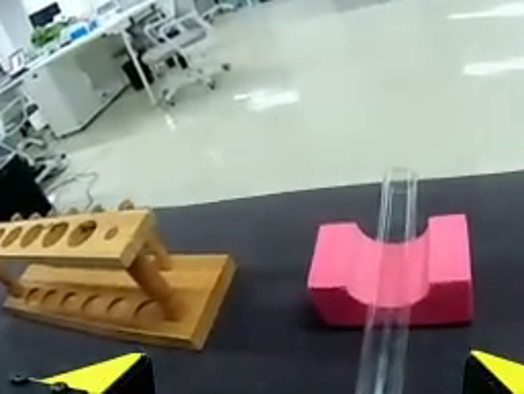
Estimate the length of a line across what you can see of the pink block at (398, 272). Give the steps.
Actual size ≈ 7.8 cm
Edge pixels: (308, 278), (470, 268)
Size in pixels = sqrt((470 - 308)^2 + (278 - 268)^2) = 162 px
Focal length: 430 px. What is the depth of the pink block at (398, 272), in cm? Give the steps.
Distance from the camera = focal length * actual size / size in pixels = 430 * 7.8 / 162 = 20.7 cm
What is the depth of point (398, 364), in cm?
20.0
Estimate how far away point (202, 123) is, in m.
2.562
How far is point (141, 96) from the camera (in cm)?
347.9
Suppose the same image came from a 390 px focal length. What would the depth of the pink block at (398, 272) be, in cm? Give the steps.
Distance from the camera = focal length * actual size / size in pixels = 390 * 7.8 / 162 = 18.8 cm
